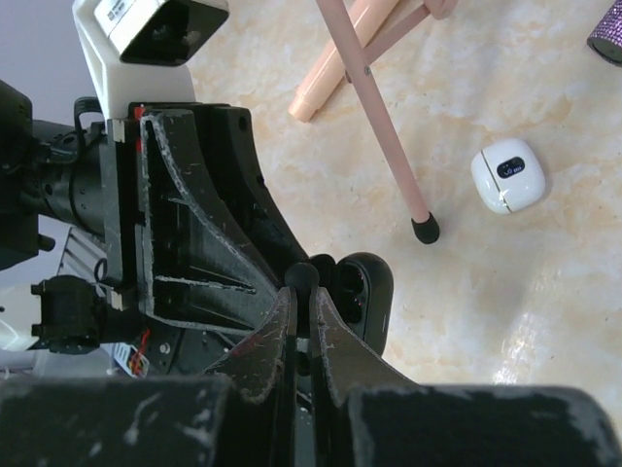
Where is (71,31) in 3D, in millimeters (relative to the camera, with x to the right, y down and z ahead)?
(-395, -333, 695)

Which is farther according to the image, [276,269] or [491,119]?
[491,119]

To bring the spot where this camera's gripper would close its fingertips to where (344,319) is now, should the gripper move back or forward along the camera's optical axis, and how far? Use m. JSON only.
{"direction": "forward", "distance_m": 0.050}

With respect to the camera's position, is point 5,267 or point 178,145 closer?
point 178,145

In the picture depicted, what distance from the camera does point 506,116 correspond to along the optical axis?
329 mm

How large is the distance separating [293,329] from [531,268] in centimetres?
25.9

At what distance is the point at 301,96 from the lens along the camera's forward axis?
433mm

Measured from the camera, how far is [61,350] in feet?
1.630

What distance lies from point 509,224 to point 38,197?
0.313m

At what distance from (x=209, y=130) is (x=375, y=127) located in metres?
0.114

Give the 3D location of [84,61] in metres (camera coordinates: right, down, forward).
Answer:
(-0.388, -0.293, 0.720)

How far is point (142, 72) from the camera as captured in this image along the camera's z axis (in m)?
0.193

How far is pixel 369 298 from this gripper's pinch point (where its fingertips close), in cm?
5.0

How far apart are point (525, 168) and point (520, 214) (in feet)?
0.122

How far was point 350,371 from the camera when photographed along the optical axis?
7.7cm

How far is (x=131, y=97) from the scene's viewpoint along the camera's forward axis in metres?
0.189

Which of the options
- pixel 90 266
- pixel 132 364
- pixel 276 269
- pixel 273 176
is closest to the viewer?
pixel 276 269

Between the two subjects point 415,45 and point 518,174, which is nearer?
point 518,174

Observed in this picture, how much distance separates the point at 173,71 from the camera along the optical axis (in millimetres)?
208

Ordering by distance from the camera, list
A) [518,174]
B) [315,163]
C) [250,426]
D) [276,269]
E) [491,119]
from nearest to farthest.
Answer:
1. [250,426]
2. [276,269]
3. [518,174]
4. [491,119]
5. [315,163]

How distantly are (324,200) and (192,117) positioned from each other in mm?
253

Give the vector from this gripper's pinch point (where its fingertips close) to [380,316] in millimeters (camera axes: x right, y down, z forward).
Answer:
(34, 18, 49)

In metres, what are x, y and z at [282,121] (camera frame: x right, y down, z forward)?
(-0.033, -0.129, 0.485)

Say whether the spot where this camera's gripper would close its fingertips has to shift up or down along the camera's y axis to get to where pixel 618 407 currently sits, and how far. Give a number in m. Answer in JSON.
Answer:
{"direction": "down", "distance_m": 0.089}

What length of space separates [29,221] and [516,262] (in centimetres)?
33.4

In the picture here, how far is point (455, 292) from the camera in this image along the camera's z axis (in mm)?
335

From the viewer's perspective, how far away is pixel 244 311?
0.661 ft
